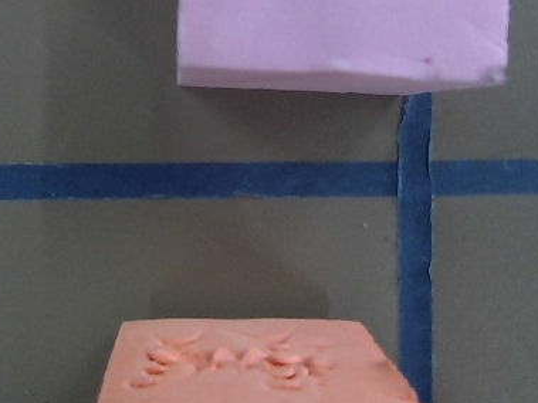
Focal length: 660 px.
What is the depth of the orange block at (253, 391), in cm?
12.4
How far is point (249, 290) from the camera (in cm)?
18.0
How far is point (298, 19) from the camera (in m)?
0.121
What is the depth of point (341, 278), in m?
0.181
